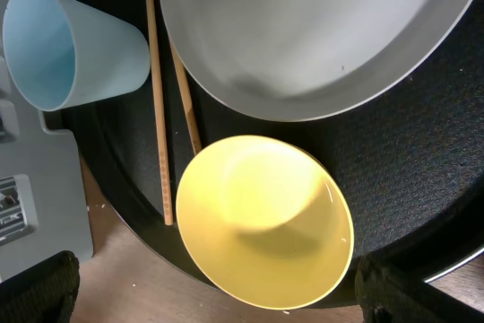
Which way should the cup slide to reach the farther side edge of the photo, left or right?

right

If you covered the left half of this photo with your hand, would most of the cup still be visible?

no

